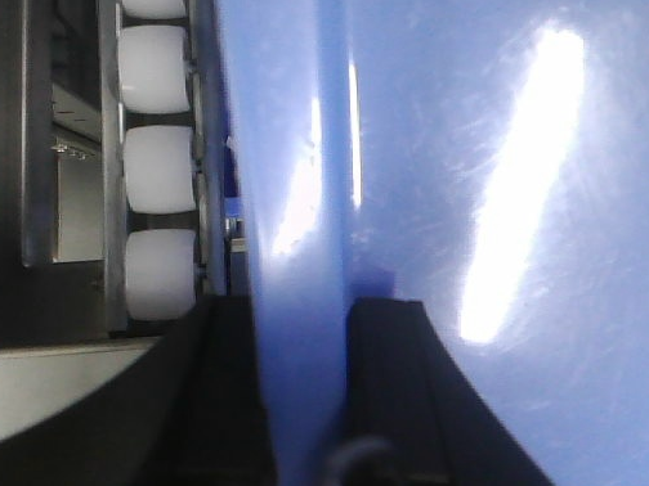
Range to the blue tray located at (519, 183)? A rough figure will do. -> The depth is 14 cm.
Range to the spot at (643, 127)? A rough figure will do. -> The depth is 14 cm.
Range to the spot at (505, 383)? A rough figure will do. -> The depth is 15 cm.
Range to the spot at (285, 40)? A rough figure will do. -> The depth is 8 cm.
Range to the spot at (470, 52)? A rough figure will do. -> The depth is 13 cm.
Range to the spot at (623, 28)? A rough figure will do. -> The depth is 13 cm.
